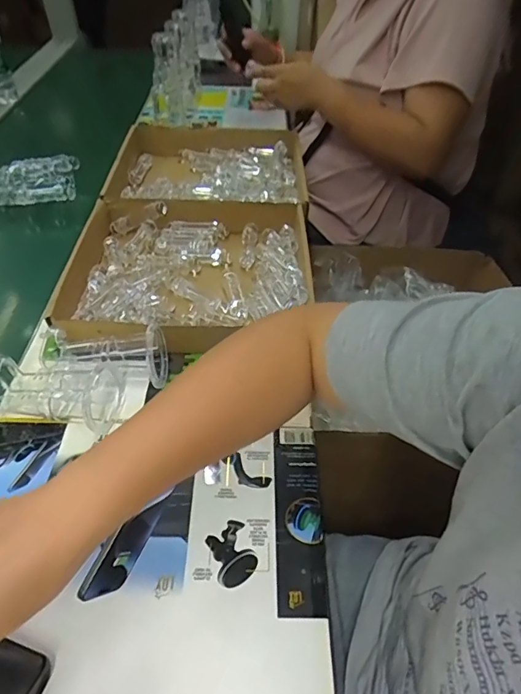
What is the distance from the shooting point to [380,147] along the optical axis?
899mm

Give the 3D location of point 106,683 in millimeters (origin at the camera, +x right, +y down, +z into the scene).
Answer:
(-112, 245, 346)

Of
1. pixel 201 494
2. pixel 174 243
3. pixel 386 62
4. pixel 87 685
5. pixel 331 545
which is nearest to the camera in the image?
pixel 87 685

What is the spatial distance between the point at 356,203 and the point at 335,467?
57.7 centimetres

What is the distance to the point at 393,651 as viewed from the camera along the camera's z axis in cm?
41.8

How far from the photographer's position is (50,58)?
1.55 m

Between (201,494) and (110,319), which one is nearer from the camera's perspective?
(201,494)

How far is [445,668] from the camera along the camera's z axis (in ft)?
0.94

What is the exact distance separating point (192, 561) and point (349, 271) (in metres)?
0.62

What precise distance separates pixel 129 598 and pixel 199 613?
0.191ft

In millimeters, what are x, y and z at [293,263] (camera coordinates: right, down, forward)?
(46, -118, 668)

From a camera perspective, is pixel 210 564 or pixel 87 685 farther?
pixel 210 564

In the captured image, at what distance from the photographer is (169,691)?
1.141ft

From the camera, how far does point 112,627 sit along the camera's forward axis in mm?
370

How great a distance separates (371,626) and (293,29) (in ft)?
5.94

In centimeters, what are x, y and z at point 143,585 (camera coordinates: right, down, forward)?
(-9.6, 19.6, 39.2)

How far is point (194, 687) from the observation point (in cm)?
35.1

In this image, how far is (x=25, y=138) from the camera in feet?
3.67

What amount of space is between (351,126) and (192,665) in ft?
2.82

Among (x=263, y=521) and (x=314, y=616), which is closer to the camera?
(x=314, y=616)

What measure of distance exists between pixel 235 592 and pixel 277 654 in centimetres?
5.4

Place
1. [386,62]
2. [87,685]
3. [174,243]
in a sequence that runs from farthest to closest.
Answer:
[386,62], [174,243], [87,685]

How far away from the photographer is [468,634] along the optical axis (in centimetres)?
27.5
